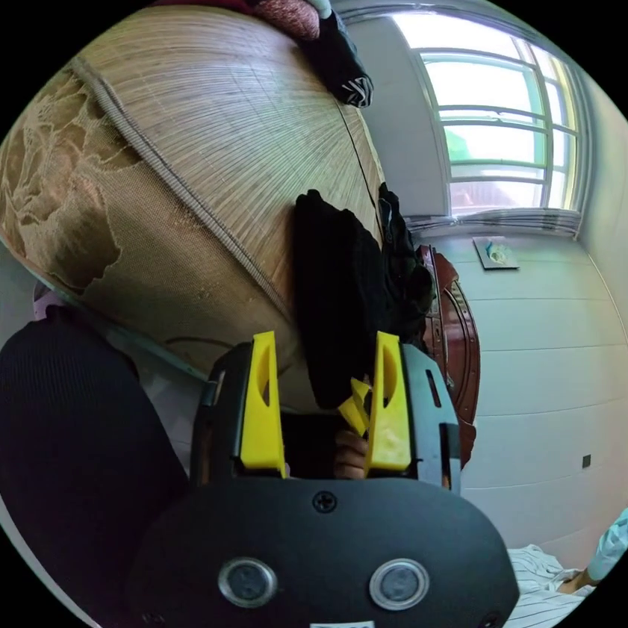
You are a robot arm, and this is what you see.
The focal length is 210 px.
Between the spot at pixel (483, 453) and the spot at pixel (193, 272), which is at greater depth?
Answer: The spot at pixel (483, 453)
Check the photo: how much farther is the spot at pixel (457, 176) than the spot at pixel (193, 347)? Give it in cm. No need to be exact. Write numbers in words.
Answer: Two hundred one centimetres
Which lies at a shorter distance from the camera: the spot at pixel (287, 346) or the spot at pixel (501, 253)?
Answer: The spot at pixel (287, 346)
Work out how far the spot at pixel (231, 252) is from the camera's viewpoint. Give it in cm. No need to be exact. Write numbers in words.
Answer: Twenty-one centimetres
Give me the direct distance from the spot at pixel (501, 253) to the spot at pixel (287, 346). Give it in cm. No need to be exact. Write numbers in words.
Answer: Three hundred sixty-one centimetres
